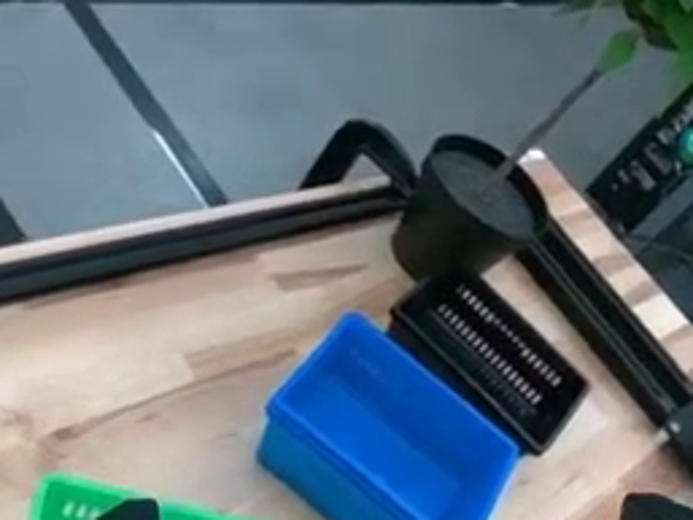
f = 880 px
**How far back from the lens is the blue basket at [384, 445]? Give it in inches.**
approximately 24.7 in

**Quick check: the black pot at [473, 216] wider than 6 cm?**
yes

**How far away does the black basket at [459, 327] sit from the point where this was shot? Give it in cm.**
approximately 72.5 cm

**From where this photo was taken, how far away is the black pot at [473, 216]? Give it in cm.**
approximately 70.4 cm

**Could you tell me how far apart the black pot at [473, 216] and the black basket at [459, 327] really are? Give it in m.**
approximately 0.091 m

